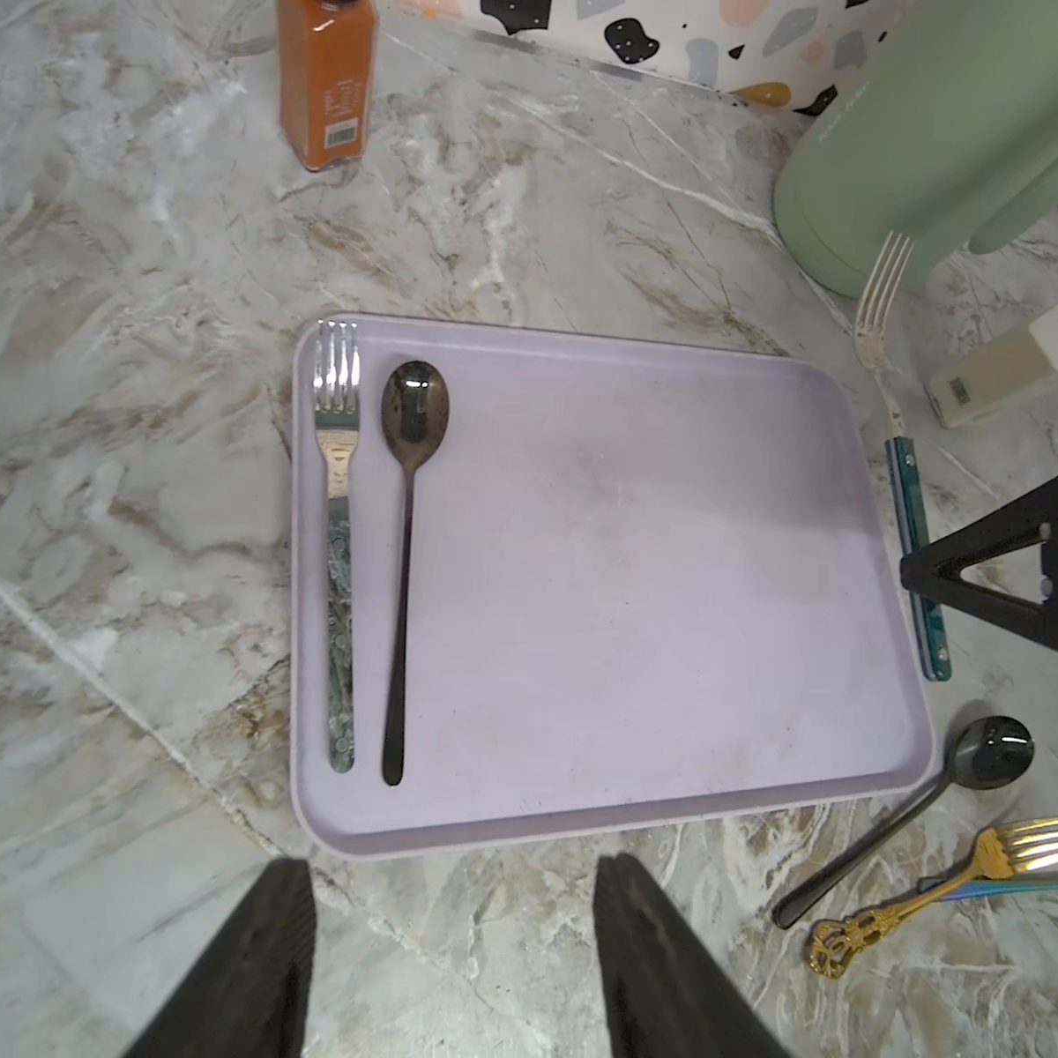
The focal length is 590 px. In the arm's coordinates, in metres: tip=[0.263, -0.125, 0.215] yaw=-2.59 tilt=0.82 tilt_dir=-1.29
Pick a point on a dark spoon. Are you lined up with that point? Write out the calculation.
Dark spoon: at (404, 567)
Where the gripper would land if lowered straight down: (349, 794)
Gap right in the image ≈ 0.023 m
Gap up in the image ≈ 0.102 m
Image right, in the arm's axes = (cos(yaw), sin(yaw)) = (cos(-2.59), sin(-2.59)) = (-0.852, -0.524)
Image up, in the arm's axes = (-sin(yaw), cos(yaw)) = (0.524, -0.852)
Move = gap right × image right + gap up × image up = 0.023 × (-0.852, -0.524) + 0.102 × (0.524, -0.852) = (0.034, -0.099) m
Target = tip + move = (0.263, -0.125) + (0.034, -0.099) = (0.297, -0.224) m
Length of the move = √(0.034² + (-0.099)²) = 0.105 m
Lined up (within 0.02 m)? 0.105 ≥ 0.02, so no
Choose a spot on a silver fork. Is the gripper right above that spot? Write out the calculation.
Silver fork: at (336, 550)
Where the gripper would land if lowered straight down: (349, 794)
Gap right in the image ≈ -0.013 m
Gap up in the image ≈ 0.108 m
Image right, in the arm's axes = (cos(yaw), sin(yaw)) = (cos(-2.59), sin(-2.59)) = (-0.852, -0.524)
Image up, in the arm's axes = (-sin(yaw), cos(yaw)) = (0.524, -0.852)
Move = gap right × image right + gap up × image up = -0.013 × (-0.852, -0.524) + 0.108 × (0.524, -0.852) = (0.068, -0.085) m
Target = tip + move = (0.263, -0.125) + (0.068, -0.085) = (0.331, -0.210) m
Length of the move = √(0.068² + (-0.085)²) = 0.109 m
Lined up (within 0.02 m)? 0.109 ≥ 0.02, so no
